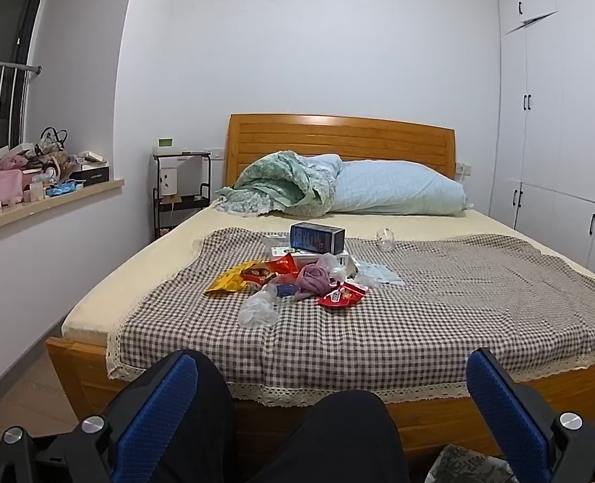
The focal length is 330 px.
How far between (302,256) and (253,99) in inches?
75.53

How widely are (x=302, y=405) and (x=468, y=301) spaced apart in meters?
0.49

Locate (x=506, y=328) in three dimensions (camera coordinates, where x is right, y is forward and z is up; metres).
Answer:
(0.446, 0.593, -0.184)

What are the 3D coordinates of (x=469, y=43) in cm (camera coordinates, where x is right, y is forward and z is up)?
(138.8, 215.9, 171.1)

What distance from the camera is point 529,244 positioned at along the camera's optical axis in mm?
1161

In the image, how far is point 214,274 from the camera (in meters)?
0.86

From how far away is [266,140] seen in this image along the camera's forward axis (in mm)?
2348

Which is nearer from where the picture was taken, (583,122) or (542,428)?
(542,428)

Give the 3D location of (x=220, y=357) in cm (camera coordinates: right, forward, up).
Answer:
(-13.9, 55.0, -20.2)

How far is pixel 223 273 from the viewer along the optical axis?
85.6cm

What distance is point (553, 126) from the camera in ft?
5.25

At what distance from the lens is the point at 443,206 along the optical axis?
1776 millimetres

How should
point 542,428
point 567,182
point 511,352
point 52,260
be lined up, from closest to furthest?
point 542,428 < point 511,352 < point 52,260 < point 567,182

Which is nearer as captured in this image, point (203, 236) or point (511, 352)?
point (511, 352)

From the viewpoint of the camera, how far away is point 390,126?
2.32 metres

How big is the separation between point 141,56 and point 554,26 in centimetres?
279.9

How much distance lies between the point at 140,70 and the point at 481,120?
8.687 ft

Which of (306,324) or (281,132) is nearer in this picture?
(306,324)

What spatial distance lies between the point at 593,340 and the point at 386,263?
67.2 cm

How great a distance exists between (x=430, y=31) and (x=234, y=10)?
62.11 inches

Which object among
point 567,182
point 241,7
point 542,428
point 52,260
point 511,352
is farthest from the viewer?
point 241,7

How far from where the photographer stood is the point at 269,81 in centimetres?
230.5

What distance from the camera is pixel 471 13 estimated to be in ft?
6.81
